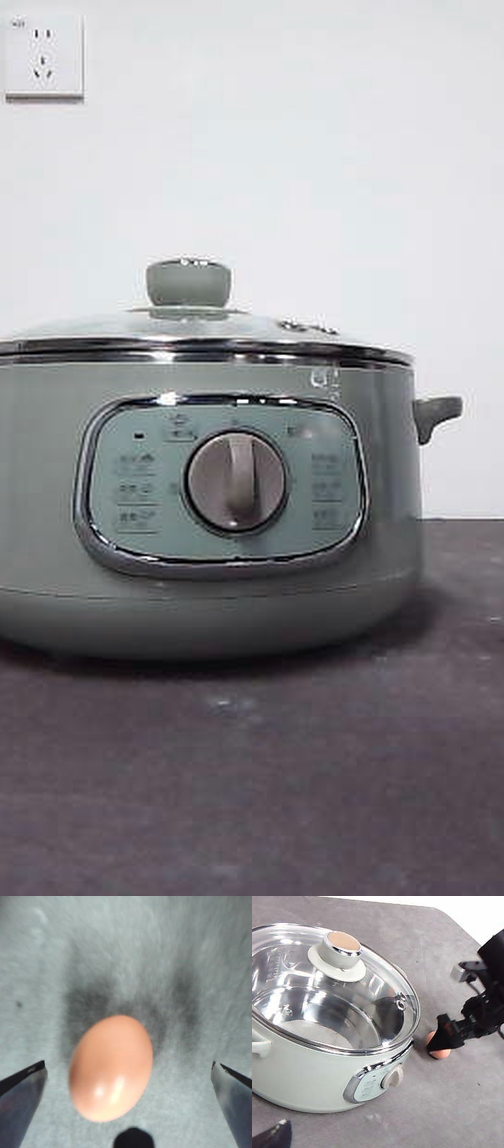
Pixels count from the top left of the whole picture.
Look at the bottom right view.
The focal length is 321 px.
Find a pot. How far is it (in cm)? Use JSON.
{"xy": [314, 1018], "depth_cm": 52.1}
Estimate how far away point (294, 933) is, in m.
0.445
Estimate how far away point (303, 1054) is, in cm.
33.1
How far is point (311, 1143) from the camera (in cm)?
40.5
